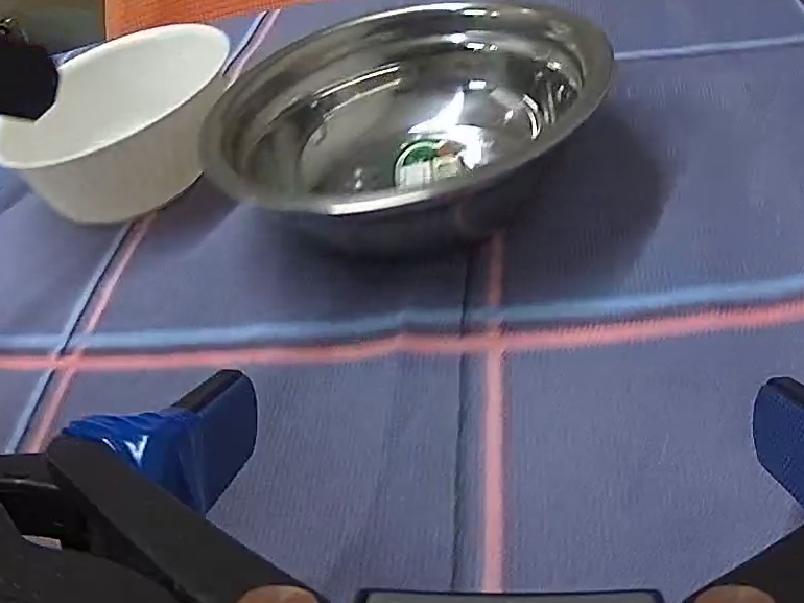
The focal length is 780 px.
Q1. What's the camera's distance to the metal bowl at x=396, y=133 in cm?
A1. Somewhere near 29.9 cm.

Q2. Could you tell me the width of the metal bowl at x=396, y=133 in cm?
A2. About 13.0 cm across.

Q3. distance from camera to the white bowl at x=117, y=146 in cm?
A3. It's about 26.0 cm away.

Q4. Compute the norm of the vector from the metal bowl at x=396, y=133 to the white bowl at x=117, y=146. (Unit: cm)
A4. Roughly 10.7 cm in a straight line.

